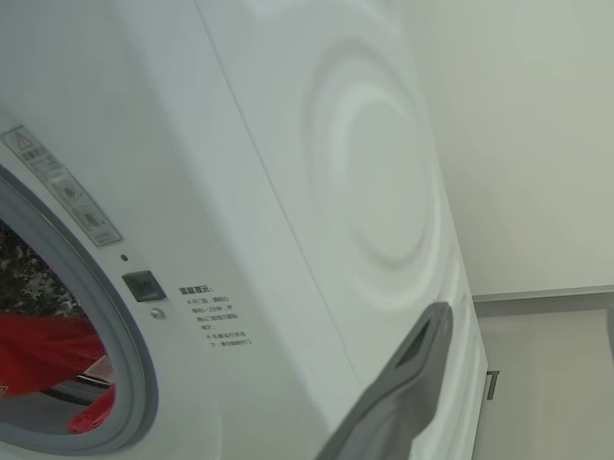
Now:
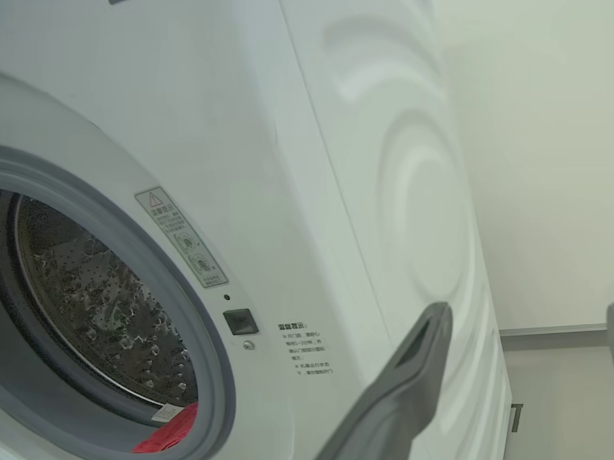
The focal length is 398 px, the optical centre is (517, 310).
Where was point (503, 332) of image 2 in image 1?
[477, 298]
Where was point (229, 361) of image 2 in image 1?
[139, 332]
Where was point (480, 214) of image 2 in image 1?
[450, 171]
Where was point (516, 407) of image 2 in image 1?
[492, 374]
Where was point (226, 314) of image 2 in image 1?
[127, 278]
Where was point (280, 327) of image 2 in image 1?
[182, 291]
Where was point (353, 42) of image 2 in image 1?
out of view
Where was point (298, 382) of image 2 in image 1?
[214, 355]
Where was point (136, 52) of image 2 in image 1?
out of view
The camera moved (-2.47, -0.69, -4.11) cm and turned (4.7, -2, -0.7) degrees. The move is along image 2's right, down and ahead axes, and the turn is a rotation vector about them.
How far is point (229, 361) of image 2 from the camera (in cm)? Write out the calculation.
In image 1: (139, 332)
Lens distortion: too large to triangulate
Estimated depth ~ 32.9 cm
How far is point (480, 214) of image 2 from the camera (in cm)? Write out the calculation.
In image 1: (450, 171)
Lens distortion: small
Without the rotation = (450, 171) rotated by (-4.7, 2, 0.7) degrees = (467, 207)
Parallax in x = 467 - 480 = -13 px
Pixels from centre = 467 - 517 = -50 px
Depth = (focal length * move right - pixels from centre * move ahead) / parallax = (398 * (-2.47) - (-50) * (-4.11)) / (-13) = (-983.06 - 205.5) / (-13) = -1188.56 / (-13) = 91.4 cm
